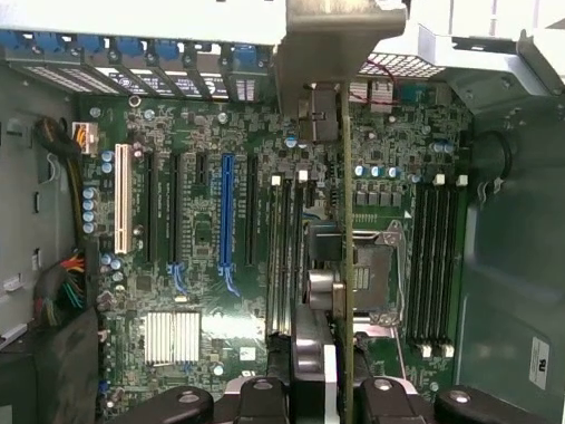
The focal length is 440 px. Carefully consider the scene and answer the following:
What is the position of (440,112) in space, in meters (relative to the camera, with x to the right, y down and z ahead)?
(0.134, -0.085, 0.369)

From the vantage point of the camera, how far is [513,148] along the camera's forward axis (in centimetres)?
31.3

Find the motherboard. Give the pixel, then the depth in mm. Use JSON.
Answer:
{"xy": [194, 267], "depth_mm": 365}

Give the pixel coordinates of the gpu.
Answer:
[347,279]

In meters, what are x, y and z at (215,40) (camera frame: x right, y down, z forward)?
(-0.031, -0.081, 0.208)

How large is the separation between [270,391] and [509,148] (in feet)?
0.932

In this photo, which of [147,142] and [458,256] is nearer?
[147,142]

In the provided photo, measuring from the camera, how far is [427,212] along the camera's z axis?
1.225ft

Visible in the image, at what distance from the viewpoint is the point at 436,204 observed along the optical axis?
0.373 metres

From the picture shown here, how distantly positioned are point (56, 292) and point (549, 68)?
0.332 meters

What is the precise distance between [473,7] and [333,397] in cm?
38.6

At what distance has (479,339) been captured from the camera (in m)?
0.349

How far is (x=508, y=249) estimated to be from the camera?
31.3cm

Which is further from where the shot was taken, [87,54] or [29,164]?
[29,164]

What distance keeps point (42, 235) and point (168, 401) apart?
10.05 inches

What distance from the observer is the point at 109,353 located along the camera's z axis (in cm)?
36.7

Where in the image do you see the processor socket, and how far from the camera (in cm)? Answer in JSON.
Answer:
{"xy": [368, 267], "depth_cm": 37.4}

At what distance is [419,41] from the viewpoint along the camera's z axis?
21.5cm

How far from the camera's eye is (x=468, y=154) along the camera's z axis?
371 millimetres

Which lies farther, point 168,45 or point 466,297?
point 466,297
